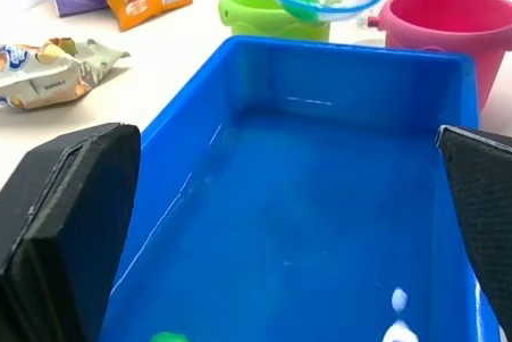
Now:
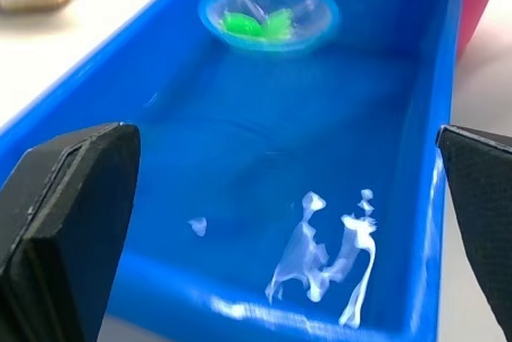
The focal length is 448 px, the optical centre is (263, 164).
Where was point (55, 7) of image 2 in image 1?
[74, 100]
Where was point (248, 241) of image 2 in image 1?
out of view
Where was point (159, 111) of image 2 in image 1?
[180, 206]
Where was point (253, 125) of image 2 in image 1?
[276, 215]
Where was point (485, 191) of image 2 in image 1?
on the gripper
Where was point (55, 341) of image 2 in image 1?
on the gripper
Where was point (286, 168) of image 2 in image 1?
[314, 261]
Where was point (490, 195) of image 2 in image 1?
on the gripper
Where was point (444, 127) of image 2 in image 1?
on the gripper
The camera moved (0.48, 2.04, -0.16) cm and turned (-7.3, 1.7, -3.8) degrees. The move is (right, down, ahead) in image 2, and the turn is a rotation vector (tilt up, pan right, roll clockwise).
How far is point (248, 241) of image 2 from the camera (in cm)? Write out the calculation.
Same point in image 1: out of view, so can't triangulate
Depth by eye ≈ 21.2 cm
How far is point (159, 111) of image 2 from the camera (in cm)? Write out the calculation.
Same point in image 1: (180, 206)
Lens distortion: small
Corrected for the turn = (180, 206) rotated by (7.3, -1.7, 3.8) degrees = (166, 143)
Parallax in y = 143 − 111 = 32 px
Pixels from centre = 143 − 164 = -21 px
Depth = (focal length × move down − pixels from centre × move ahead) / parallax = (448 × 2.04 − (-21) × (-0.16)) / 32 = (913.92 − 3.36) / 32 = 910.56 / 32 = 28.5 cm
